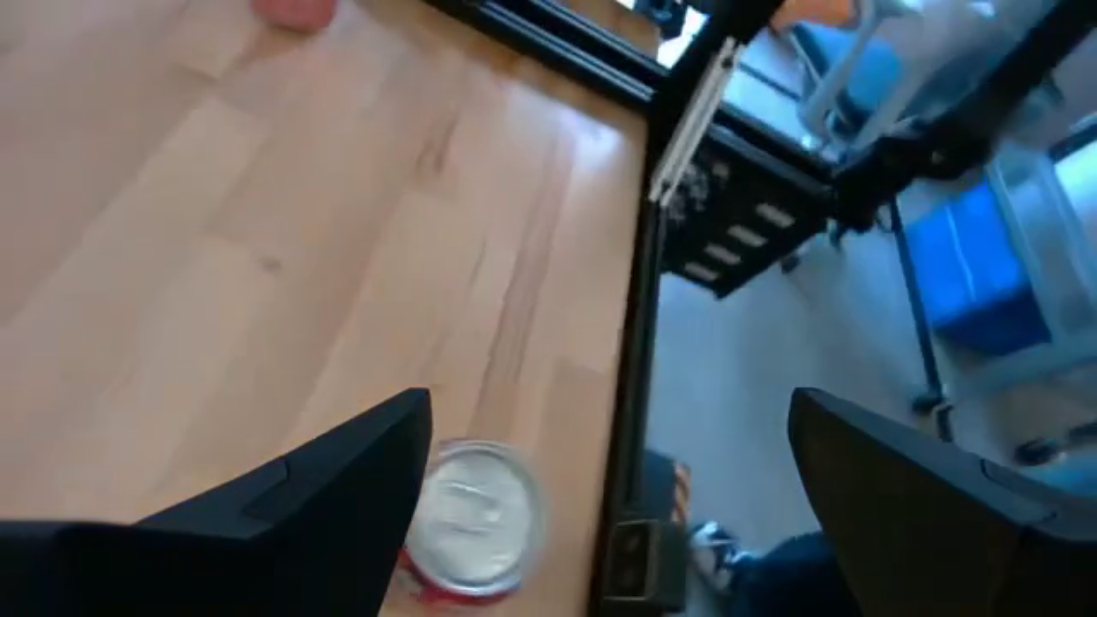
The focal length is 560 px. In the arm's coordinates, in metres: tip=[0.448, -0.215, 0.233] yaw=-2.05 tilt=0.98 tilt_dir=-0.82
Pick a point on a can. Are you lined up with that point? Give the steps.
Can: pixel (473, 540)
Where the gripper would land, going straight down: (439, 517)
Offset right in the picture ~ 0.013 m
Offset up in the picture ~ -0.007 m
Picture right, in the arm's axes = (cos(yaw), sin(yaw)) = (cos(-2.05), sin(-2.05)) = (-0.461, -0.887)
Picture up, in the arm's axes = (-sin(yaw), cos(yaw)) = (0.887, -0.461)
Move = offset right * picture right + offset up * picture up = 0.013 * (-0.461, -0.887) + (-0.007) * (0.887, -0.461) = (-0.012, -0.008) m
Goal = tip + move = (0.448, -0.215) + (-0.012, -0.008) = (0.436, -0.223) m
Length of the move = sqrt((-0.012)**2 + (-0.008)**2) = 0.014 m
Lined up (within 0.02 m)? 0.014 < 0.02, so yes
